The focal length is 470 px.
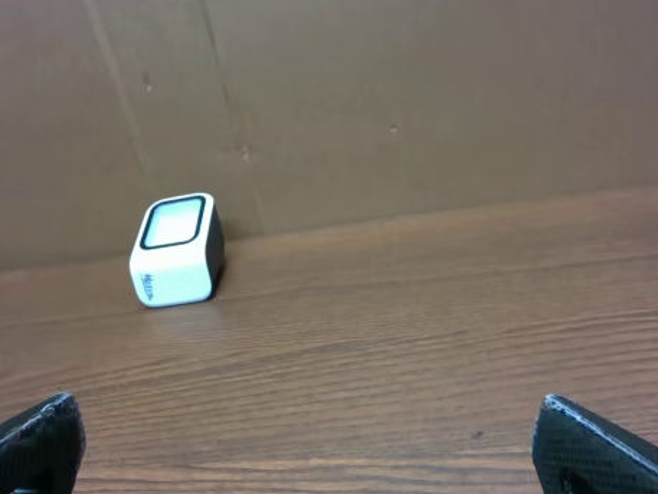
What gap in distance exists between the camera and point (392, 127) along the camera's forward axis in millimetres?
588

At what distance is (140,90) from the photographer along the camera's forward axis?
0.59 m

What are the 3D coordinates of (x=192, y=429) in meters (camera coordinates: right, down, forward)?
(-0.104, 0.139, 0.348)

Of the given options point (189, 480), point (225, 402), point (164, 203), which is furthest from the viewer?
point (164, 203)

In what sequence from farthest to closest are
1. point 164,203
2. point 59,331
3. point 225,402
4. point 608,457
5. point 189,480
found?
point 164,203
point 59,331
point 225,402
point 189,480
point 608,457

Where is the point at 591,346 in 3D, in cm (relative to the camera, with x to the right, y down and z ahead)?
(19.5, 7.4, 35.6)

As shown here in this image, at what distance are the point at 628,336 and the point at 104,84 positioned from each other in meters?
0.63

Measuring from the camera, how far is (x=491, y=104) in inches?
22.33

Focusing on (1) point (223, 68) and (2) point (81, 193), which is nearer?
(1) point (223, 68)

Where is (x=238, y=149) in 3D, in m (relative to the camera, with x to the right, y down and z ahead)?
(-0.121, -0.130, 0.616)

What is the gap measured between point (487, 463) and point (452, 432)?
1.16 inches

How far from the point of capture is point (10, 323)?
1.826 ft

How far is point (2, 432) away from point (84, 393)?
39.1 cm

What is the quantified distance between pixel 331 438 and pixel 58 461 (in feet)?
0.85

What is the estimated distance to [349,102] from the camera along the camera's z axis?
0.58 m

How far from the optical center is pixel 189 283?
20.11 inches

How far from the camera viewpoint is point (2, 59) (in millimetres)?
587

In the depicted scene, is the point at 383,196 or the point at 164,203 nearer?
the point at 164,203

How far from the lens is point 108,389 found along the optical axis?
408mm

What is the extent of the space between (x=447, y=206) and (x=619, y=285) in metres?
0.25

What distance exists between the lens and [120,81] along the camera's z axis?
589 millimetres

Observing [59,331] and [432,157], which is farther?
[432,157]

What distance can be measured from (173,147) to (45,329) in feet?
0.91
